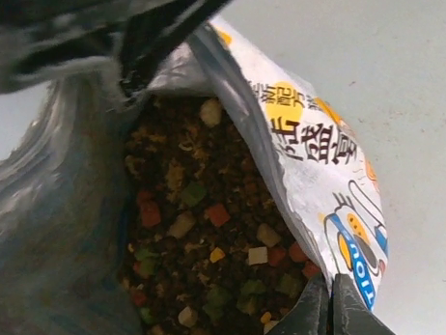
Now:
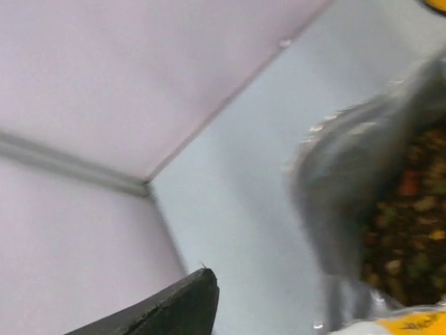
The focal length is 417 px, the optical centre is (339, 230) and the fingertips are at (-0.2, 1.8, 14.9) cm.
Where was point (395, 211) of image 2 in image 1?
[151, 251]
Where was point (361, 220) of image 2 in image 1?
[114, 278]
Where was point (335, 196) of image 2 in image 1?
[40, 289]
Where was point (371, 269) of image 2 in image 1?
[161, 332]
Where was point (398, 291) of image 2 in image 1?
out of view
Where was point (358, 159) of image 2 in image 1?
[43, 236]
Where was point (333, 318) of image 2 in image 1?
out of view
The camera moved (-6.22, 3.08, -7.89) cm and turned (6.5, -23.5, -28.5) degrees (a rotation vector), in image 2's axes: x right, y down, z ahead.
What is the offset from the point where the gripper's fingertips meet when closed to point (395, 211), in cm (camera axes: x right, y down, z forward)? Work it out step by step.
Same point in image 1: (151, 251)
Lens distortion: small
Corrected for the turn = (151, 251) rotated by (-6.5, 23.5, 28.5) degrees = (327, 249)
Disparity in x = 327 - 395 = -68 px
Pixels from centre = 327 - 339 = -12 px
Depth = (focal length × move right - pixels from centre × move ahead) / disparity = (417 × (-6.22) - (-12) × (-7.89)) / (-68) = (-2593.74 - 94.68) / (-68) = -2688.42 / (-68) = 39.5 cm
Right of the camera = (x - centre x) × depth / focal length = (395 - 339) × 39.5 / 417 = 5.3 cm
Down from the camera = (y - centre y) × depth / focal length = (211 - 230) × 39.5 / 417 = -1.8 cm
Offset = (right, down, depth) - fingertips = (5.3, -1.8, 39.5) - (-0.2, 1.8, 14.9) = (5.5, -3.6, 24.6) cm
Would closing now pinch that exact spot? no
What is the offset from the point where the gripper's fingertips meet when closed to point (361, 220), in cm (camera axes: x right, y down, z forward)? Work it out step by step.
Same point in image 1: (114, 278)
Lens distortion: small
Corrected for the turn = (114, 278) rotated by (-6.5, 23.5, 28.5) degrees = (290, 255)
Disparity in x = 290 - 361 = -71 px
Pixels from centre = 290 - 339 = -49 px
Depth = (focal length × move right - pixels from centre × move ahead) / disparity = (417 × (-6.22) - (-49) × (-7.89)) / (-71) = (-2593.74 - 386.61) / (-71) = -2980.35 / (-71) = 42.0 cm
Right of the camera = (x - centre x) × depth / focal length = (361 - 339) × 42.0 / 417 = 2.2 cm
Down from the camera = (y - centre y) × depth / focal length = (220 - 230) × 42.0 / 417 = -1.0 cm
Offset = (right, down, depth) - fingertips = (2.2, -1.0, 42.0) - (-0.2, 1.8, 14.9) = (2.4, -2.8, 27.1) cm
Would closing now pinch that exact spot? no
